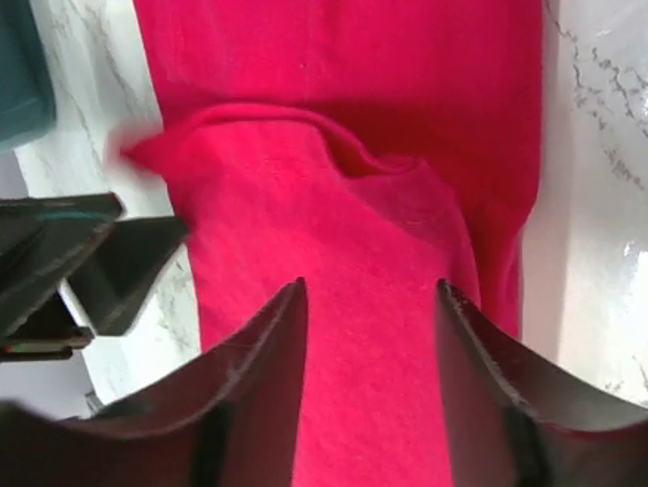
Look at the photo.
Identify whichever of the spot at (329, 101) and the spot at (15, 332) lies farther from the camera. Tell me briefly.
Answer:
The spot at (15, 332).
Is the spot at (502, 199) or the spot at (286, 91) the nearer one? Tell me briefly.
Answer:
The spot at (502, 199) is closer to the camera.
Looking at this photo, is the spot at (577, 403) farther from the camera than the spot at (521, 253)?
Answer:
No
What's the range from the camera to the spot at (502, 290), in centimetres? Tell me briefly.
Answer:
Roughly 16.9 cm from the viewpoint.
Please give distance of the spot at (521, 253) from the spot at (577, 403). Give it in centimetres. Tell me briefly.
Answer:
Just about 10.1 cm.
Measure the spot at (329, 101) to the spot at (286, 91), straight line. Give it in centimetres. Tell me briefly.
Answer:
I get 2.4 cm.
